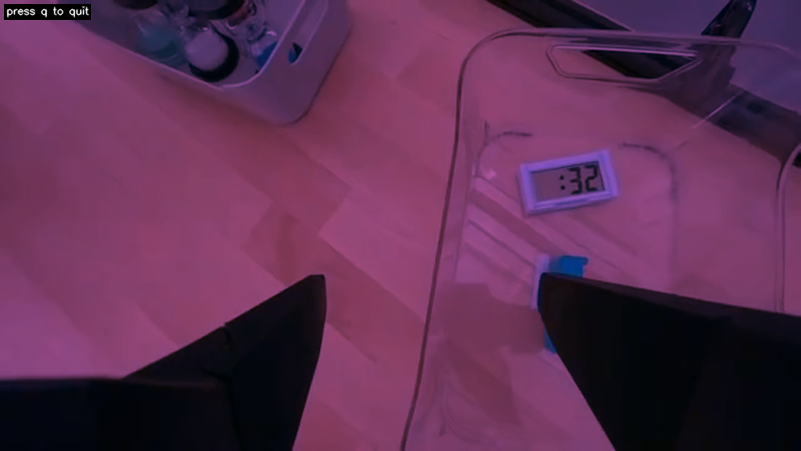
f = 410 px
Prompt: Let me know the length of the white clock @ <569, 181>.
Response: 6.7 cm

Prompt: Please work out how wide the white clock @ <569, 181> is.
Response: 3.6 cm

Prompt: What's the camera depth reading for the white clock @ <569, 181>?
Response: 28.9 cm

